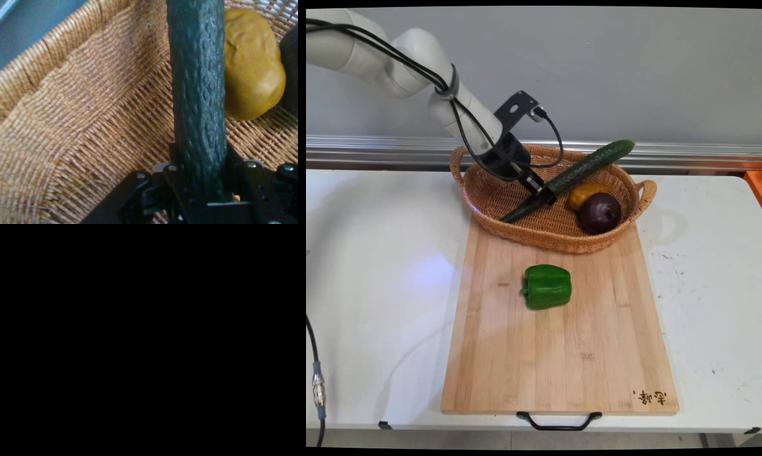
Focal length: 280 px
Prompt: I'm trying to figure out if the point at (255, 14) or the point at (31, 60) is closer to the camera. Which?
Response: the point at (31, 60)

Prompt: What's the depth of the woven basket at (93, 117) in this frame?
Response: 231 mm

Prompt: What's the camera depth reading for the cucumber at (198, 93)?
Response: 150 mm

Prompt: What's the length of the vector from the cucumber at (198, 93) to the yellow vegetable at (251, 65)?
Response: 73 mm

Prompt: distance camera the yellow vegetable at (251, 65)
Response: 201 mm

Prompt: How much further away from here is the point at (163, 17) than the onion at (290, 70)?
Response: 35 mm

